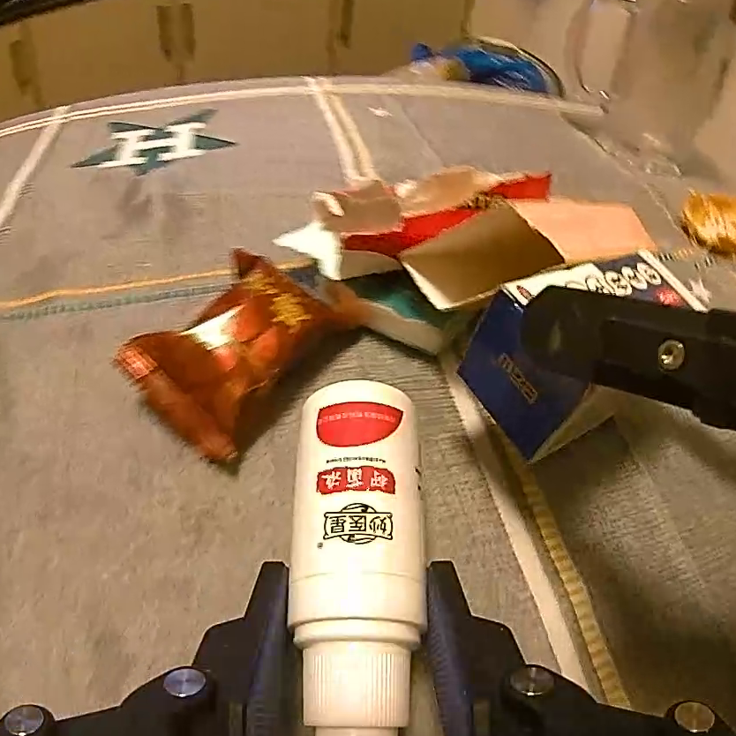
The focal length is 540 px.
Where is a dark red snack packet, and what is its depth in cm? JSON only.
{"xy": [202, 374], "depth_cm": 15.4}
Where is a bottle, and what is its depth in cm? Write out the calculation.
Pixel: (359, 526)
Edges: (289, 604), (424, 604)
Span in pixels = 424 - 289 = 135 px
Real span: about 2.7 cm
Depth = focal length * real span / span in pixels = 540 * 2.7 / 135 = 10.8 cm
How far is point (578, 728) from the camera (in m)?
0.065
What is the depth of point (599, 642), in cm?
13.4
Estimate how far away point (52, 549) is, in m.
0.137
